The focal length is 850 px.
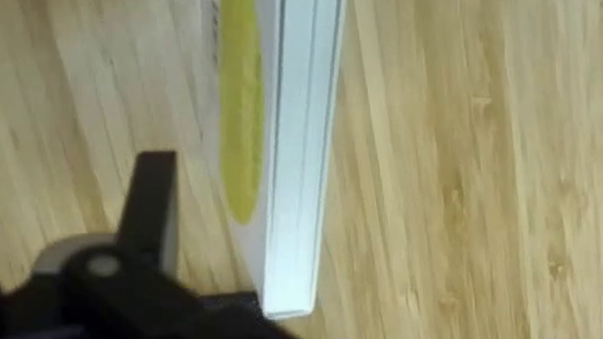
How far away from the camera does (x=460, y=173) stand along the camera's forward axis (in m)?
0.331

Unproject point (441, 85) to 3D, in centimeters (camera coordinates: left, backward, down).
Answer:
(-5.1, -31.3, -3.1)

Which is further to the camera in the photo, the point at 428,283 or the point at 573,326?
the point at 573,326

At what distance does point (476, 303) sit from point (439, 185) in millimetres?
59

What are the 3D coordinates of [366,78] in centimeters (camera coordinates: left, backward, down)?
(-2.3, -30.5, -3.3)

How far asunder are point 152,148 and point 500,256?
14.9 centimetres

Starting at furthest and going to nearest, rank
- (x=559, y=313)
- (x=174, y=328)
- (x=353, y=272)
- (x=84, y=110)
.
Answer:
1. (x=559, y=313)
2. (x=353, y=272)
3. (x=84, y=110)
4. (x=174, y=328)

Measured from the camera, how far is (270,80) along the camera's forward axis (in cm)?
19.0

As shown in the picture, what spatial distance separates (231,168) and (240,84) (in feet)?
0.108

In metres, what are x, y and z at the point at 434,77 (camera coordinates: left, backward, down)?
(-0.048, -0.311, -0.034)

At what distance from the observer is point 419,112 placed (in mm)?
315

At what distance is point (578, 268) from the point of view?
36.2 cm

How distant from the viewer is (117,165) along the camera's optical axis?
0.299 meters

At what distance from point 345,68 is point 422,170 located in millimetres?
53

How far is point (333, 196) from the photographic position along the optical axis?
0.322 meters

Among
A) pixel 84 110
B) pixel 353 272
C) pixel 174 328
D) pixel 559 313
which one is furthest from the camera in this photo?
pixel 559 313

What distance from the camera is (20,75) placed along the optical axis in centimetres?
27.8

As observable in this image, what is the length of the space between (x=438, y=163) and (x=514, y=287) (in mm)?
70

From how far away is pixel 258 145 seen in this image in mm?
203

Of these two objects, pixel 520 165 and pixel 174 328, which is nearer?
pixel 174 328

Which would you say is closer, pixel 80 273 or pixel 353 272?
pixel 80 273

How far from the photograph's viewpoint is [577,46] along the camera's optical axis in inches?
12.53

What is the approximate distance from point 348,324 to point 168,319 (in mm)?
255
